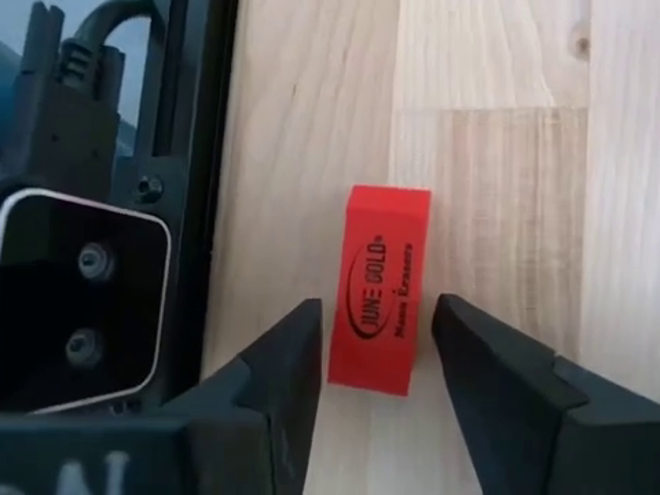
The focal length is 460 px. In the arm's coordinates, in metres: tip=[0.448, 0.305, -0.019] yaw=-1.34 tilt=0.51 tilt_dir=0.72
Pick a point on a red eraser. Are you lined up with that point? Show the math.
Red eraser: at (381, 290)
Spot straight below the gripper: (387, 326)
Offset right in the image ≈ 0.002 m
Offset up in the image ≈ 0.009 m
Image right, in the arm's axes = (cos(yaw), sin(yaw)) = (cos(-1.34), sin(-1.34)) = (0.229, -0.973)
Image up, in the arm's axes = (-sin(yaw), cos(yaw)) = (0.973, 0.229)
Move = offset right · image right + offset up · image up = 0.002 · (0.229, -0.973) + 0.009 · (0.973, 0.229) = (0.009, 0.000) m
Target = tip + move = (0.448, 0.305) + (0.009, 0.000) = (0.457, 0.305) m
Distance to move = √(0.009² + 0.000²) = 0.009 m
Lined up (within 0.02 m)? 0.009 < 0.02, so yes
